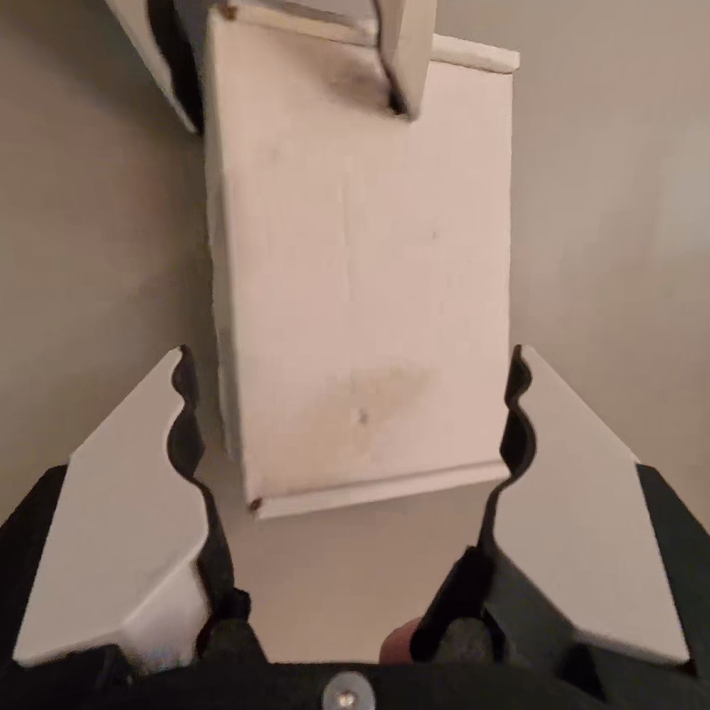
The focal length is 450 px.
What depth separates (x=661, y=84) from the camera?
0.893ft

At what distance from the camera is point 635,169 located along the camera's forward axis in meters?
0.27

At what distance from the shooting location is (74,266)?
0.17 metres

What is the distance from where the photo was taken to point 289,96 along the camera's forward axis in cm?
14.5

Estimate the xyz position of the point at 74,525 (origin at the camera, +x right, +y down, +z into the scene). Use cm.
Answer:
(-4.6, 2.8, 7.1)

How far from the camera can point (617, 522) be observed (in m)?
0.07

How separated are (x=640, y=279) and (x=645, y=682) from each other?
0.28 metres

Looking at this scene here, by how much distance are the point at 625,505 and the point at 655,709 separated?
33mm

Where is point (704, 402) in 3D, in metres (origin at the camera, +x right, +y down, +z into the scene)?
(0.239, 0.034, 0.310)

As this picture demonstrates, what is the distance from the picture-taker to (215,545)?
70mm

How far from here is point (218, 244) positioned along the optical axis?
0.16 m

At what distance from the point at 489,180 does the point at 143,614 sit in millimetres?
169

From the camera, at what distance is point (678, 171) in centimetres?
28.3

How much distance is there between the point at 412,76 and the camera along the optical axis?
0.14m

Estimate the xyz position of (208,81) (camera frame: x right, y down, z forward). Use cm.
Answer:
(-4.6, -8.5, 14.9)
